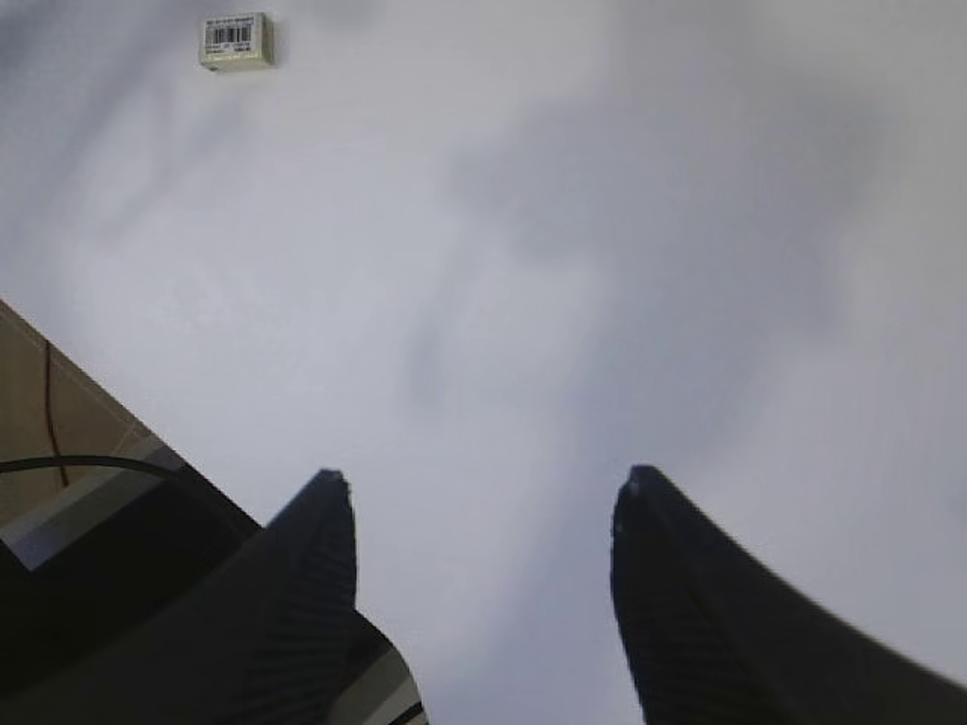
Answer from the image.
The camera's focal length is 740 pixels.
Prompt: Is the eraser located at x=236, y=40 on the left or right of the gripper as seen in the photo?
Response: I'd say left.

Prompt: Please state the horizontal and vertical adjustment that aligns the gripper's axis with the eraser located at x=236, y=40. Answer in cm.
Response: Go 10.7cm to the left and 5.4cm up.

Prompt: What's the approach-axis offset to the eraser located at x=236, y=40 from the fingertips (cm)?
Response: Approximately 27.6cm.

